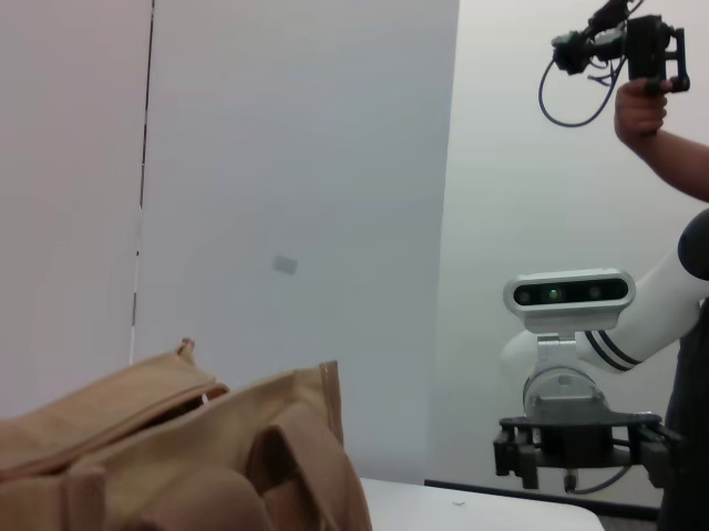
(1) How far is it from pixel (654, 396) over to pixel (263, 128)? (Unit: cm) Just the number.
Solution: 148
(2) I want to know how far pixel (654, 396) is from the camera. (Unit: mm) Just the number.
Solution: 1902
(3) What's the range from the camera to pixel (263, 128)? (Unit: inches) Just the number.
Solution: 36
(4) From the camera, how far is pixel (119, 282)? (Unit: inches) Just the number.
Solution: 36
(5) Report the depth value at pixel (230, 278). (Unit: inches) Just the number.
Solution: 37
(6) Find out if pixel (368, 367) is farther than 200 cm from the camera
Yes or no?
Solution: no
